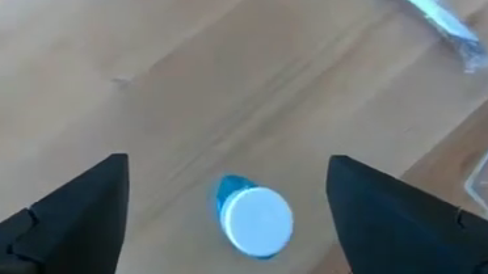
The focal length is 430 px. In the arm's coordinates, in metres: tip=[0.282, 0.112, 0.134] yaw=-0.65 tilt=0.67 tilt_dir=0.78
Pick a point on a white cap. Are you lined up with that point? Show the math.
White cap: pixel (257, 220)
Going straight down, the gripper lands at: (182, 214)
Error right in the image ≈ 0.017 m
Error up in the image ≈ -0.009 m
Image right, in the arm's axes = (cos(yaw), sin(yaw)) = (cos(-0.65), sin(-0.65)) = (0.796, -0.605)
Image up, in the arm's axes = (-sin(yaw), cos(yaw)) = (0.605, 0.796)
Move = error right * image right + error up * image up = 0.017 * (0.796, -0.605) + (-0.009) * (0.605, 0.796) = (0.008, -0.017) m
New position = tip + move = (0.282, 0.112) + (0.008, -0.017) = (0.290, 0.095) m
Distance to move = sqrt(0.008^2 + (-0.017)^2) = 0.019 m
Lined up (within 0.02 m)? 0.019 < 0.02, so yes
